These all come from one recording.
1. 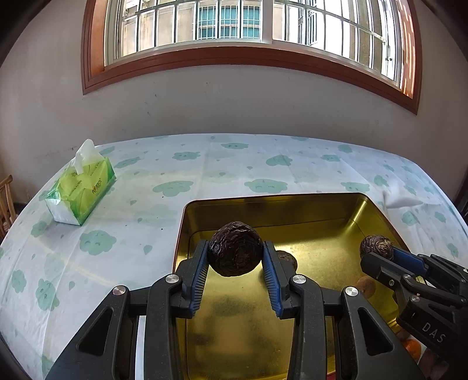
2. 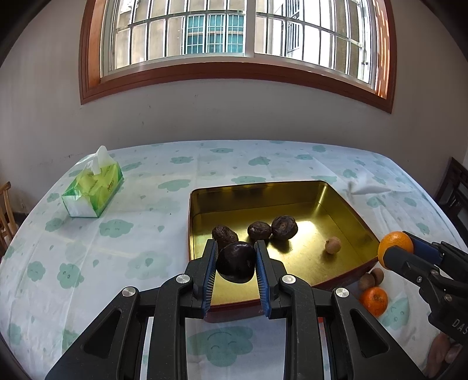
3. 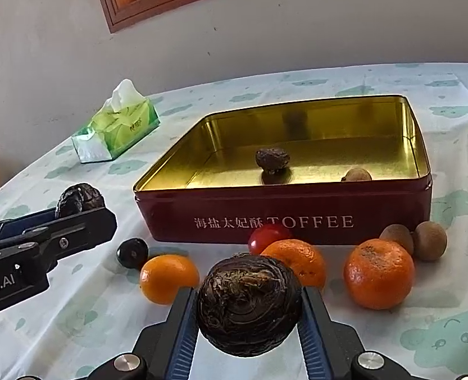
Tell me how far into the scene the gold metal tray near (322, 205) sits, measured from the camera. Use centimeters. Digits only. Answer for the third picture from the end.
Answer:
21.2
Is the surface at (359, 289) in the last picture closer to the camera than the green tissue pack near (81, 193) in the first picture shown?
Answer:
Yes.
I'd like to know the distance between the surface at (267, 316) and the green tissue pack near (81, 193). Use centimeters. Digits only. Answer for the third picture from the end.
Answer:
30.2
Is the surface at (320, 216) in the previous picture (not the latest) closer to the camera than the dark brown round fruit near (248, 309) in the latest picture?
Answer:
No.
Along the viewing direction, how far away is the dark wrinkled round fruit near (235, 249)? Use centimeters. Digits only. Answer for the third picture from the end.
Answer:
10.7
